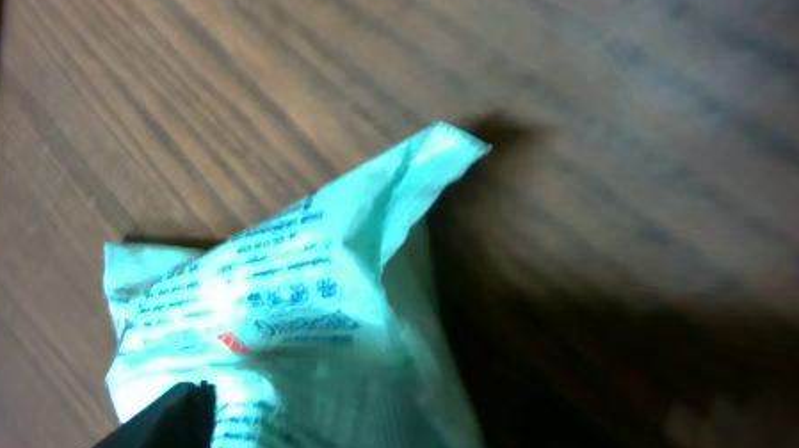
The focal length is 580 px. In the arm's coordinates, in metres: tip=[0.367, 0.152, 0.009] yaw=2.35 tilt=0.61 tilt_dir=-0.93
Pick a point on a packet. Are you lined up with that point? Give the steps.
Packet: at (289, 315)
Going straight down, the gripper lands at: (367, 415)
Gap right in the picture ~ -0.015 m
Gap up in the picture ~ 0.015 m
Picture right, in the arm's axes = (cos(yaw), sin(yaw)) = (cos(2.35), sin(2.35)) = (-0.703, 0.711)
Picture up, in the arm's axes = (-sin(yaw), cos(yaw)) = (-0.711, -0.703)
Move = gap right * picture right + gap up * picture up = -0.015 * (-0.703, 0.711) + 0.015 * (-0.711, -0.703) = (0.000, -0.021) m
Target = tip + move = (0.367, 0.152) + (0.000, -0.021) = (0.367, 0.131) m
Length of the move = sqrt(0.000**2 + (-0.021)**2) = 0.021 m
Lined up (within 0.02 m)? 0.021 >= 0.02, so no
